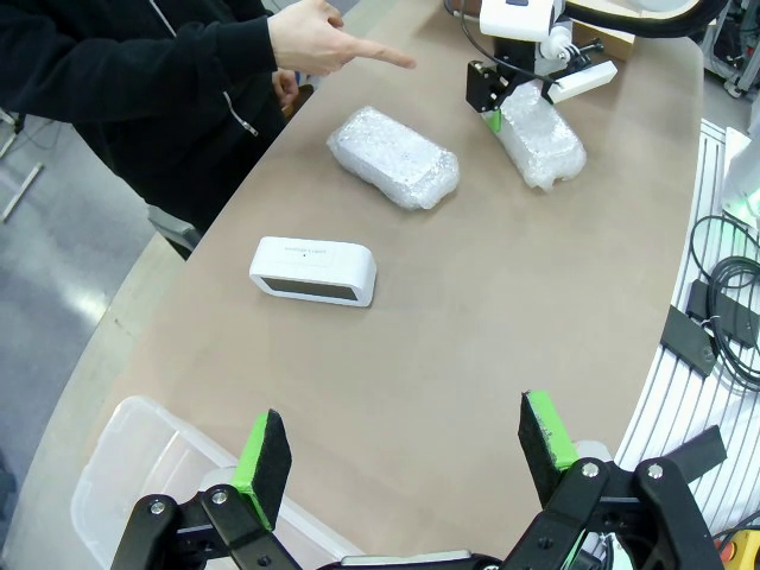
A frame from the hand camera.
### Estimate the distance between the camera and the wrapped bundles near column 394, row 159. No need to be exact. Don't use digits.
fifty-one centimetres

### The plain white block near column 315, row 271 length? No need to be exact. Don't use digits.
fourteen centimetres

